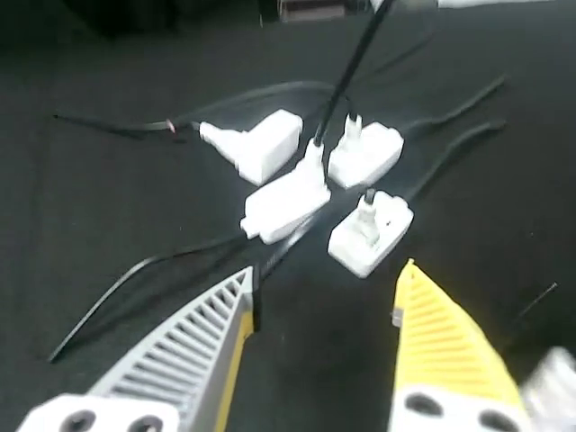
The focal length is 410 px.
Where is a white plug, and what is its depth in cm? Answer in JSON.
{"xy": [364, 238], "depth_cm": 23.5}
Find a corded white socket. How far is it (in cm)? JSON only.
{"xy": [366, 152], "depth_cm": 26.2}
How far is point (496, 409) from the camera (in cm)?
7.2
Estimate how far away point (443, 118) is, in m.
0.318
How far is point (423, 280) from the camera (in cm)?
11.5
